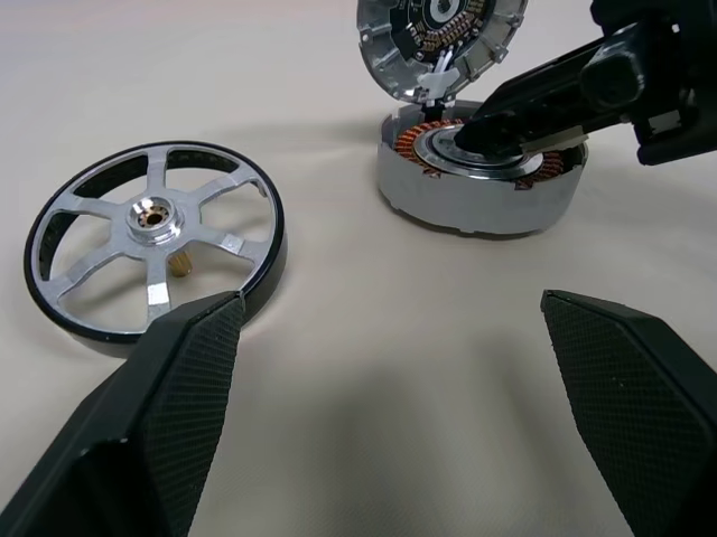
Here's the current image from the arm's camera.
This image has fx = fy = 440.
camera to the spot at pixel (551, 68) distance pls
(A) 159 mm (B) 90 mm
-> A
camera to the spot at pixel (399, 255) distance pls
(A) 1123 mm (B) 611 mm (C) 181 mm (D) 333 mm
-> C
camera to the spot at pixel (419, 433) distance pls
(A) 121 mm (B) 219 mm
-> A
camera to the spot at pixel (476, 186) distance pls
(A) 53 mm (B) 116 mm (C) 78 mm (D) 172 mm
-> D
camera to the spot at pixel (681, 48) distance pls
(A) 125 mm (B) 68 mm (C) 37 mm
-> A
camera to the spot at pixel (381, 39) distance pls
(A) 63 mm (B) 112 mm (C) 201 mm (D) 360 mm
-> C
